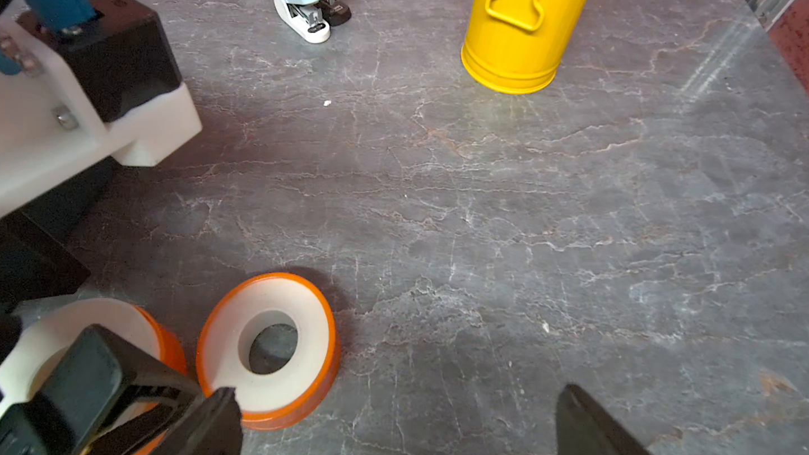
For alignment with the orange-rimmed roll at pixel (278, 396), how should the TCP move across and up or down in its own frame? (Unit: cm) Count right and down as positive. [-5.6, 7.5]
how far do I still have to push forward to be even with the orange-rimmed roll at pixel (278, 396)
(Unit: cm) 6.0
